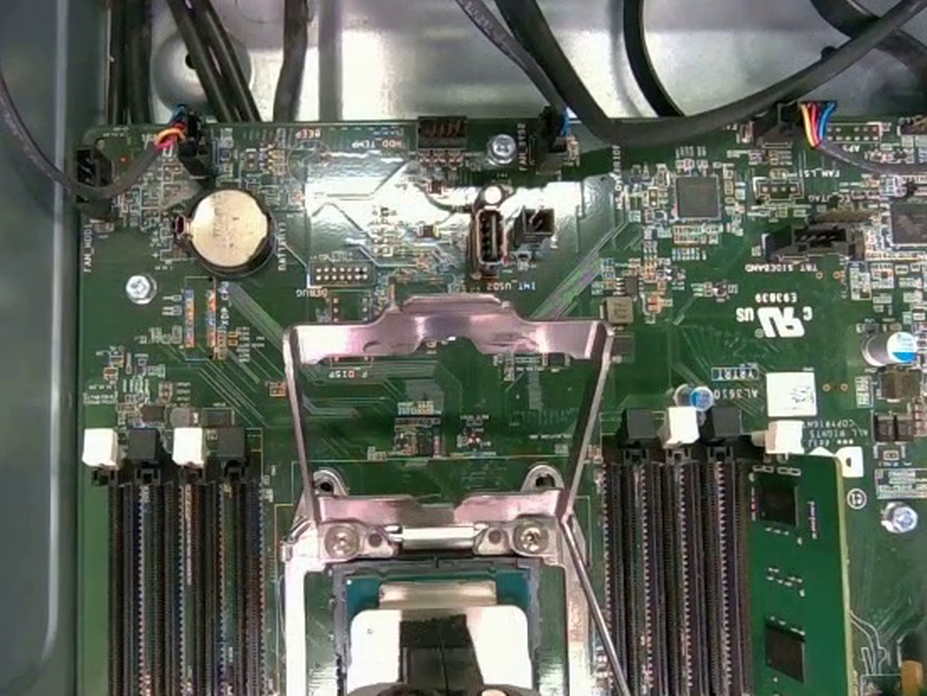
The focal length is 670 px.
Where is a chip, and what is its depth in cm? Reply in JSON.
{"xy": [695, 192], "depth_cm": 17.6}
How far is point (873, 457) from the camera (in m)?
0.17
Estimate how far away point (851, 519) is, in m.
0.17
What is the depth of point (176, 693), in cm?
16.4
